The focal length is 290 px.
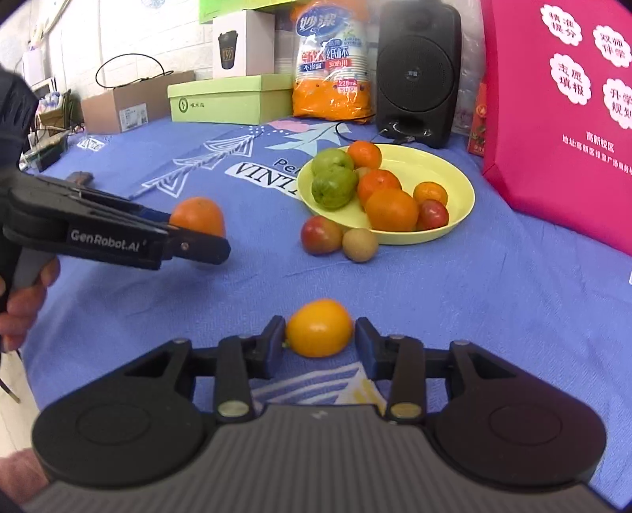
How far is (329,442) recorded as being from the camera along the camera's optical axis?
0.155ft

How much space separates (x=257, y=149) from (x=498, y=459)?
16.93 inches

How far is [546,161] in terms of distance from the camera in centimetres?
23.9

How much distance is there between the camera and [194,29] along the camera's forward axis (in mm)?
581

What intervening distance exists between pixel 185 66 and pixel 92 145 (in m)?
0.35

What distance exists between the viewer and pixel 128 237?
11.6cm

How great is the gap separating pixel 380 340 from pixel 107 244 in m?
0.12

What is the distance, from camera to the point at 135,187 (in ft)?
1.05

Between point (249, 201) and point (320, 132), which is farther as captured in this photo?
point (320, 132)

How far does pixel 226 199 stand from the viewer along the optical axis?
0.961 feet

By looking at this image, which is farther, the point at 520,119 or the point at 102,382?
the point at 520,119

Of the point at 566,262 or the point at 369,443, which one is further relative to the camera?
the point at 566,262

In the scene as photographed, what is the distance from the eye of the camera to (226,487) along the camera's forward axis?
35 millimetres

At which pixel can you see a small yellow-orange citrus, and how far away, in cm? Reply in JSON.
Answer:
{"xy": [319, 328], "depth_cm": 12.7}

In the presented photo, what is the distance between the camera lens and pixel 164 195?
0.30 m

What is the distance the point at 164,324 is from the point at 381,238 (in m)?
0.17

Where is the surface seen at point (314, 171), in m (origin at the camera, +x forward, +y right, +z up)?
(0.309, -0.005, 0.087)

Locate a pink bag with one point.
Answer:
(560, 118)

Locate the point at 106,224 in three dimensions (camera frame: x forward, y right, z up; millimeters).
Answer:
(106, -94, 13)
